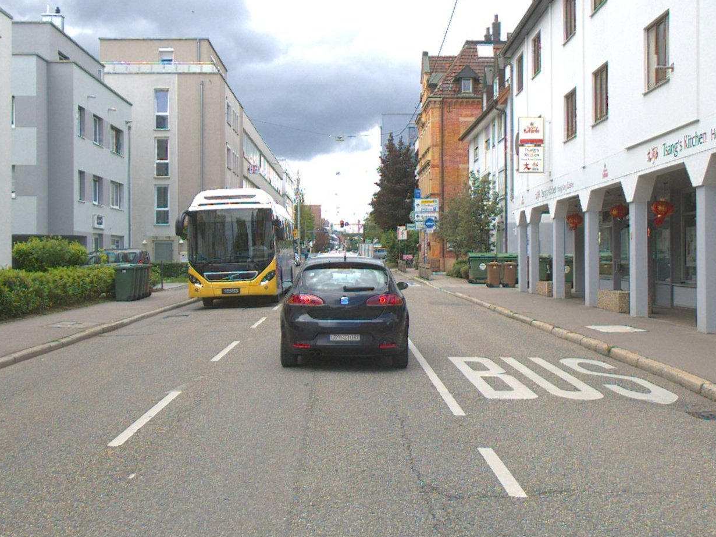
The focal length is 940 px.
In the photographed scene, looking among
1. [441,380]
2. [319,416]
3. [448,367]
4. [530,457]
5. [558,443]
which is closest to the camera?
[530,457]

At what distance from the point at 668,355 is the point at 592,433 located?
5.56m

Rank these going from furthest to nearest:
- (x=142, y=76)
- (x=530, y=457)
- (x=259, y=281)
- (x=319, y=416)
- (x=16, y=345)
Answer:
(x=142, y=76)
(x=259, y=281)
(x=16, y=345)
(x=319, y=416)
(x=530, y=457)

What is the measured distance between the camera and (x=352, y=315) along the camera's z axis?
11.8 m

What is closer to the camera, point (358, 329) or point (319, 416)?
point (319, 416)

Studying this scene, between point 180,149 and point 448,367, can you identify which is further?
point 180,149

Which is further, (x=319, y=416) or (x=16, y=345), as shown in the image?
(x=16, y=345)

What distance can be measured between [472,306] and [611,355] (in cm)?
1253

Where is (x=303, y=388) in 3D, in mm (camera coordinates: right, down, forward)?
(-624, 1300, 10737)

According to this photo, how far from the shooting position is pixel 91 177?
4383cm

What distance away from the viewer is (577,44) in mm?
26188

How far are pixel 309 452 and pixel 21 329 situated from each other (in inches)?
506

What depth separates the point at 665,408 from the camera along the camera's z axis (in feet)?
32.0

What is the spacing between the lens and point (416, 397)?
10178mm

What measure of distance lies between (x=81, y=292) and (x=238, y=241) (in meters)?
7.33

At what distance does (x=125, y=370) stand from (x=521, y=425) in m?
6.46

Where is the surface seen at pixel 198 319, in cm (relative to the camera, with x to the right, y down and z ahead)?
(-388, 118, 2291)

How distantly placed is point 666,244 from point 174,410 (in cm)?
2044

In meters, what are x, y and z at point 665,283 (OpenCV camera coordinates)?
(8.60, 0.41, 26.15)

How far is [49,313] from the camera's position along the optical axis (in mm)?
23333

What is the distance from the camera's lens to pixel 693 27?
55.4 feet

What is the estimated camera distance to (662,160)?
1880cm

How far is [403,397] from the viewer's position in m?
10.1
